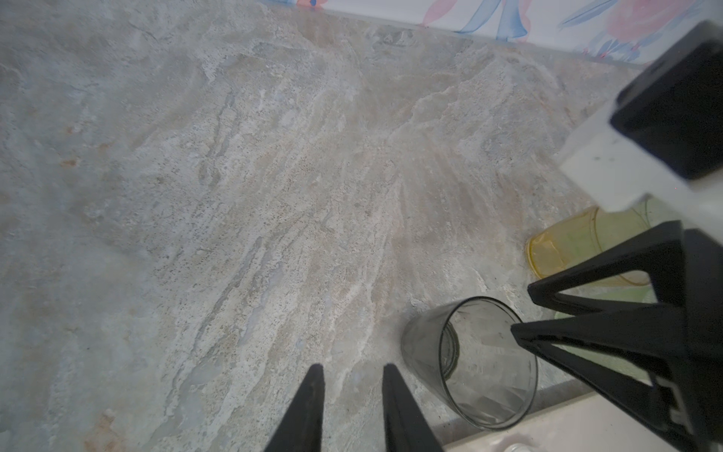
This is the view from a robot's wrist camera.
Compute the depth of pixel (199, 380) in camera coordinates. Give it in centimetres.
18.8 cm.
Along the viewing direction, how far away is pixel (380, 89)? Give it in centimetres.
30.8 cm.
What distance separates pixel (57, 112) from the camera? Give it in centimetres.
21.3 cm.
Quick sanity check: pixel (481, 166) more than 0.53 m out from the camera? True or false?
False.
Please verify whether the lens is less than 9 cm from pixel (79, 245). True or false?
False.
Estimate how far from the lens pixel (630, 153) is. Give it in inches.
3.3 in.
